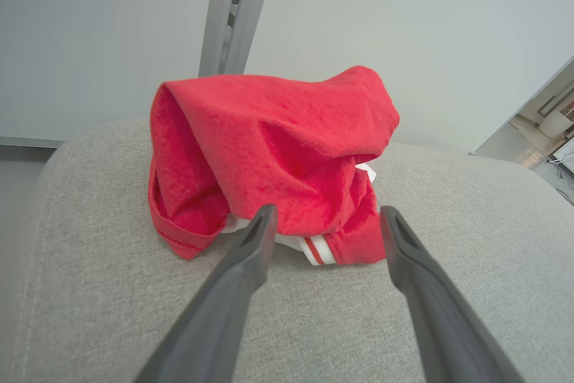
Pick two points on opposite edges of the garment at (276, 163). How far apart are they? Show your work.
Physical size ≈ 11.7 cm
Edge pixels: (152, 160), (356, 165)
Apparent size = √((356 − 152)² + (165 − 160)²) = 204 px
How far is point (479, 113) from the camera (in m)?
0.840
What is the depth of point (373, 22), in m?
0.506
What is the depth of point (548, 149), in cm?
331.9
